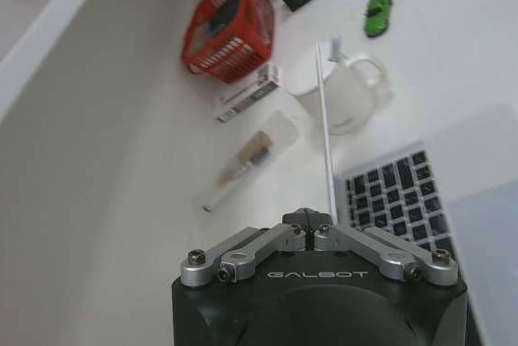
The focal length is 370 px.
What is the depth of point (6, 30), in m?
0.498
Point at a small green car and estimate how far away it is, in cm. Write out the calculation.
Location: (380, 5)
Endpoints: (366, 11), (389, 15)
Apparent size = √((389 − 366)² + (15 − 11)²) = 23 px
Actual size ≈ 3.8 cm
Distance from the camera = focal length × actual size / apparent size = 370 × 3.8 / 23 = 61.1 cm
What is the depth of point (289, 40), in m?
0.744
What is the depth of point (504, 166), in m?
0.339
